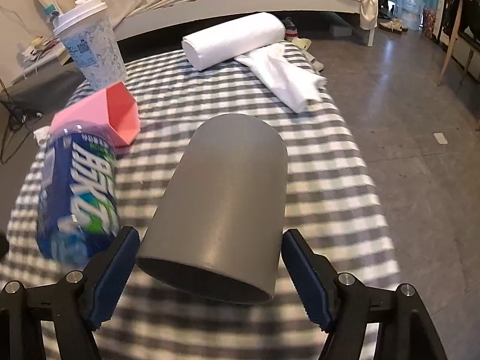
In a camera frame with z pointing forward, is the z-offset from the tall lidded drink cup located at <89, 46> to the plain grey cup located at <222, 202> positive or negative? Negative
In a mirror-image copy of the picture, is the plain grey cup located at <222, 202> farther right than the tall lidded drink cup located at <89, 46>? No
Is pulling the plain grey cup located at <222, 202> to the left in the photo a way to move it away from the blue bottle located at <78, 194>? No
